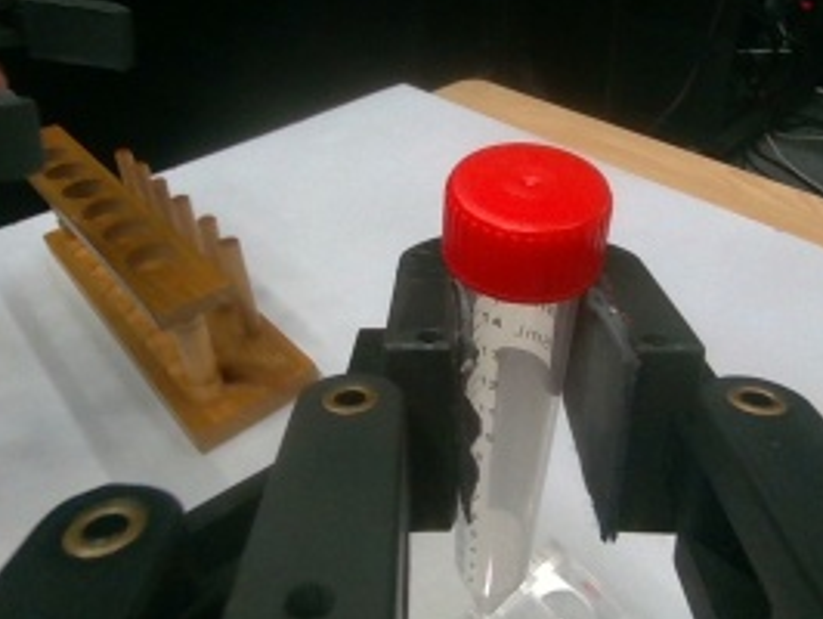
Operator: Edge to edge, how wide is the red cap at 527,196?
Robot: roughly 1.8 cm
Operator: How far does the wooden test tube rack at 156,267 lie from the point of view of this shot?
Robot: roughly 30.2 cm
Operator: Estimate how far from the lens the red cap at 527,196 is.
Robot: roughly 7.1 cm
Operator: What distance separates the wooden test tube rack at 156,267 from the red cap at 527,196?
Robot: roughly 27.0 cm
